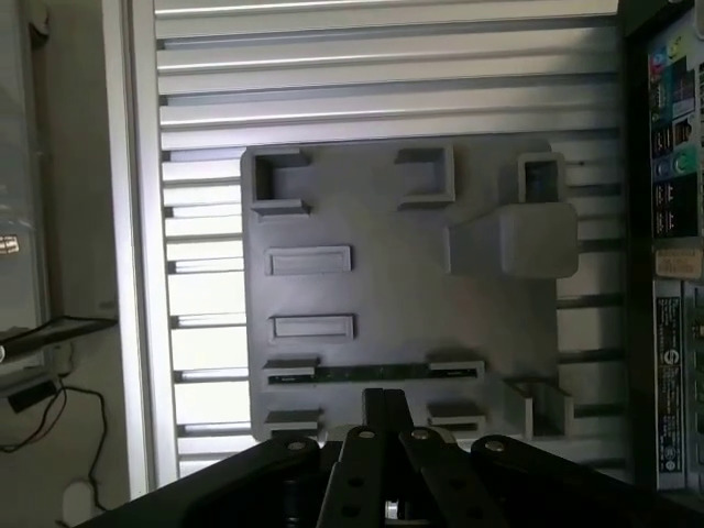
Find a grey tray and give the pixel. 385,286
Report the depth value at pixel 230,230. In m, please. 0.311 m
Which is further off, pixel 122,432 or pixel 631,376? pixel 122,432
